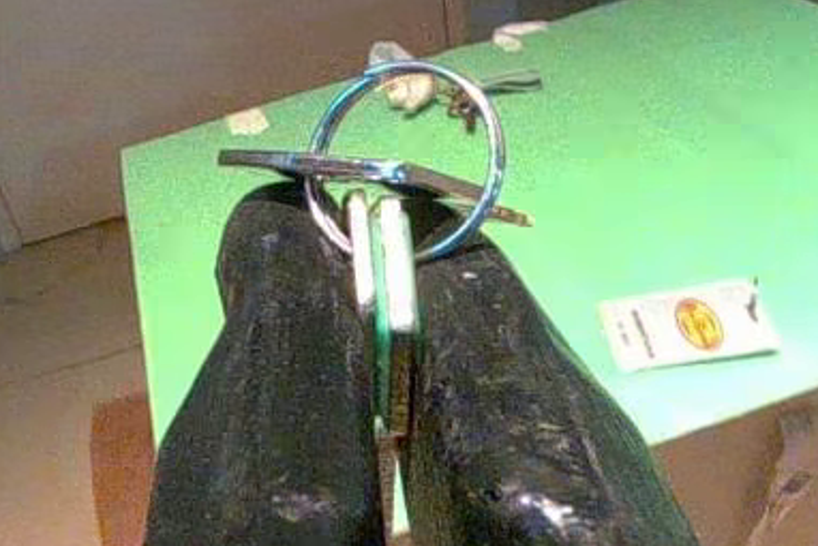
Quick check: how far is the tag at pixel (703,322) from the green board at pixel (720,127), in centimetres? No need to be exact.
Roughly 20 cm in a straight line.

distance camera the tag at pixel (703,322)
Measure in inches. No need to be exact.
Maybe 18 in.

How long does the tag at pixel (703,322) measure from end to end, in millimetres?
Looks like 83 mm.

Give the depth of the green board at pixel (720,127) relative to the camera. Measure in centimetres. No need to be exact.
Estimated at 61 cm.

